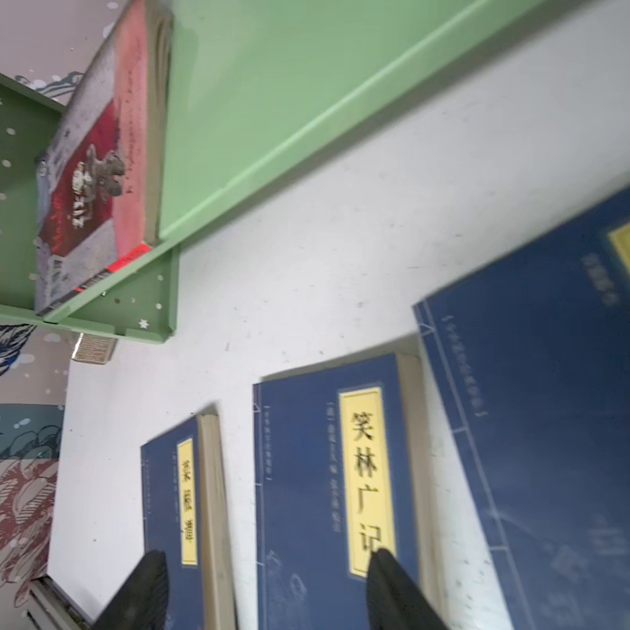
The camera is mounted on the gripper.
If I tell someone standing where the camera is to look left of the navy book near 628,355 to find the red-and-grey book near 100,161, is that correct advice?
yes

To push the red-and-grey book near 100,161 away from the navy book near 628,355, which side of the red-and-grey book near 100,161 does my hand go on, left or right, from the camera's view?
right

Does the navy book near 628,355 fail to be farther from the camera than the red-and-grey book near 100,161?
yes

